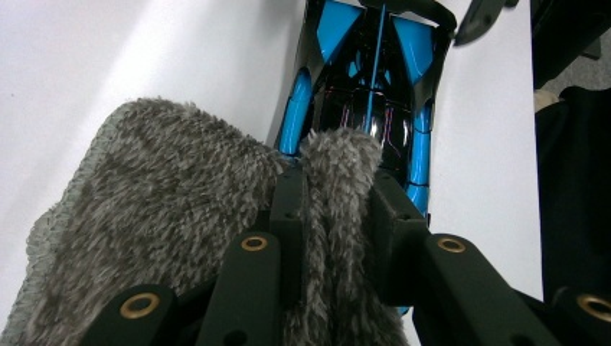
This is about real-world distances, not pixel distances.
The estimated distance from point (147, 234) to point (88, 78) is 9.9 cm.
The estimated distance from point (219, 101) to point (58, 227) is 8.4 cm.
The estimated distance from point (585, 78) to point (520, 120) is 126.2 cm.
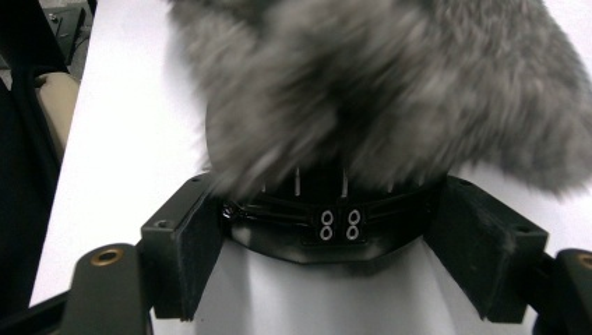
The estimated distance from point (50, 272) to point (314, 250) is 8.5 cm.
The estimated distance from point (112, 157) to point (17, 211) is 10.8 cm.
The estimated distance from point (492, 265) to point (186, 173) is 9.9 cm.
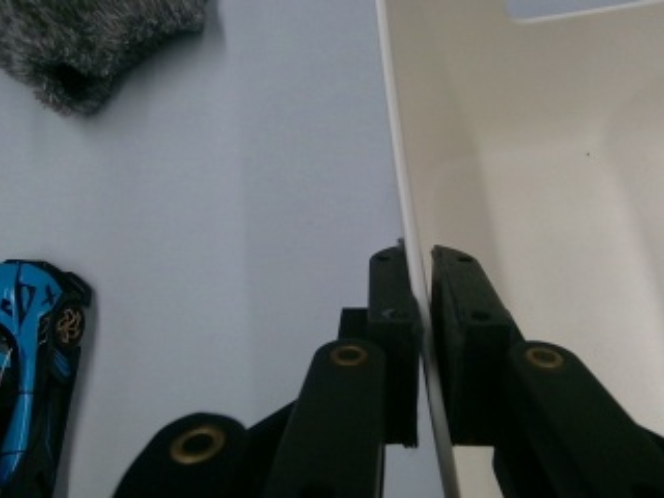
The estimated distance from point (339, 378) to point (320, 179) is 19.1 cm.
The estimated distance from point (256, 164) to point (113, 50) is 9.2 cm.
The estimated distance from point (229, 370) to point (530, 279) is 15.5 cm.
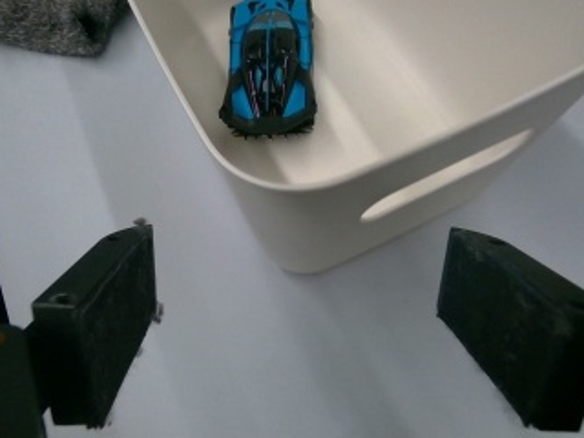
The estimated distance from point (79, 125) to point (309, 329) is 25.1 cm.
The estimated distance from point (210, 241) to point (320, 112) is 13.3 cm.
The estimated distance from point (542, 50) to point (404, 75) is 10.6 cm.
